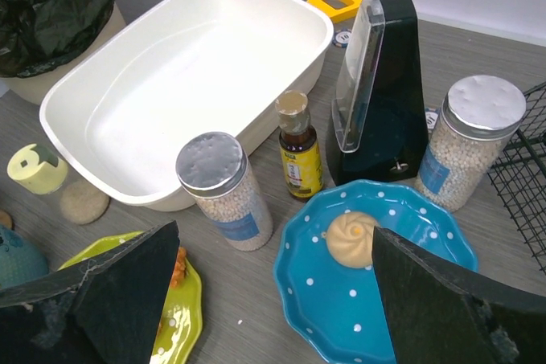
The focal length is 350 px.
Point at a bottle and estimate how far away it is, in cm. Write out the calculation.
Pixel: (300, 154)
Edge pixels: (280, 148), (317, 142)
Size in the image = sqrt((317 - 280)^2 + (148 - 142)^2) = 37 px
Physical size ≈ 3.5 cm
Depth = focal length * physical size / size in the image = 350 * 3.5 / 37 = 33.1 cm
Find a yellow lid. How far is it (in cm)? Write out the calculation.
Pixel: (38, 169)
Edge pixels: (25, 187), (49, 151)
Size in the image = sqrt((49 - 25)^2 + (187 - 151)^2) = 43 px
Physical size ≈ 4.5 cm
Depth = focal length * physical size / size in the image = 350 * 4.5 / 43 = 36.6 cm
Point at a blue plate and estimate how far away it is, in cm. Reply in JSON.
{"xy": [334, 311], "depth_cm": 34.5}
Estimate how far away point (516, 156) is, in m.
0.402
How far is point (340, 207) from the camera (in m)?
0.396
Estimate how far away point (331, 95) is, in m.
0.491
